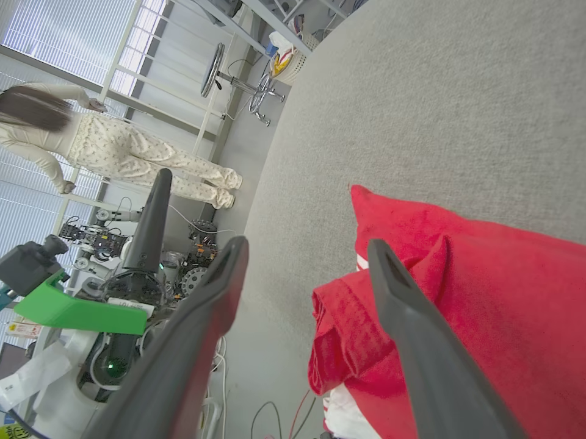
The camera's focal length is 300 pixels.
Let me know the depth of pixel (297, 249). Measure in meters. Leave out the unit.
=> 0.367
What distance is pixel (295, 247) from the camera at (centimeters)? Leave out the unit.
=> 37.5
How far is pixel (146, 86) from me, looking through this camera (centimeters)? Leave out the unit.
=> 310.2
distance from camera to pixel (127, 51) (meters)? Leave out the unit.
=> 2.980
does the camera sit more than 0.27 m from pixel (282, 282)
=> yes
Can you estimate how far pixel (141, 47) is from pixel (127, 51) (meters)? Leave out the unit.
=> 0.152
